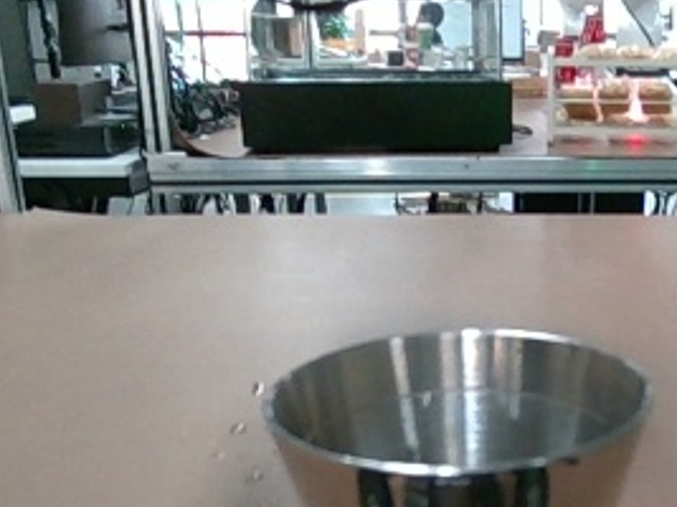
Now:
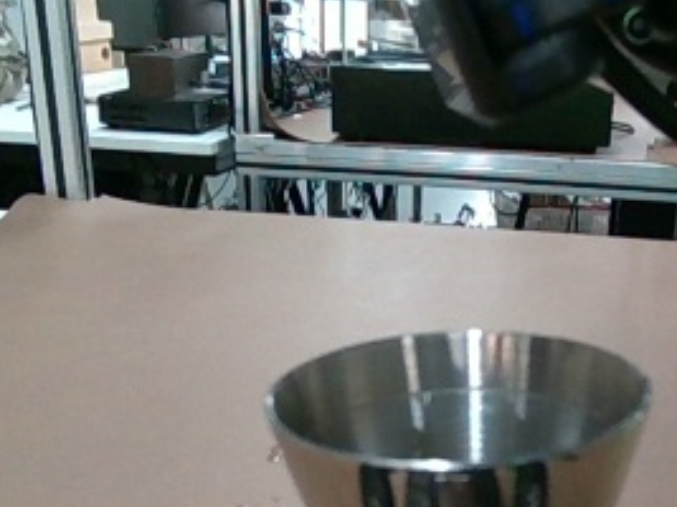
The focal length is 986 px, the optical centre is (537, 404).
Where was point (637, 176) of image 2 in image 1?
[539, 169]
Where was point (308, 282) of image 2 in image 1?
[252, 265]
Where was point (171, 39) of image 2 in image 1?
[72, 68]
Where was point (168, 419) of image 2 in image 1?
[153, 371]
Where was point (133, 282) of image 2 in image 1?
[85, 275]
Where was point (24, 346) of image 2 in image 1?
out of view
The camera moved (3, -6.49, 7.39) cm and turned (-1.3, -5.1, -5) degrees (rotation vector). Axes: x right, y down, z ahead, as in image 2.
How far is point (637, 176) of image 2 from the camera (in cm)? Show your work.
In image 1: (539, 169)
Lens distortion: small
With the camera's turn undone = (539, 169) rotated by (1.3, 5.1, 5) degrees = (649, 149)
Parallax in y = 149 − 176 = -27 px
Pixels from centre = 149 − 404 = -255 px
Depth = (focal length × move down − pixels from centre × move ahead) / parallax = (986 × (-6.49) − (-255) × 7.39) / (-27) = (-6399.14 − (-1884.45)) / (-27) = -4514.69 / (-27) = 167.2 cm
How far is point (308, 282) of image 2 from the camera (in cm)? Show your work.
In image 1: (252, 265)
Lens distortion: small
With the camera's turn undone = (252, 265) rotated by (1.3, 5.1, 5) degrees = (358, 225)
Parallax in y = 225 − 282 = -57 px
Pixels from centre = 225 − 404 = -179 px
Depth = (focal length × move down − pixels from centre × move ahead) / parallax = (986 × (-6.49) − (-179) × 7.39) / (-57) = (-6399.14 − (-1322.81)) / (-57) = -5076.33 / (-57) = 89.1 cm
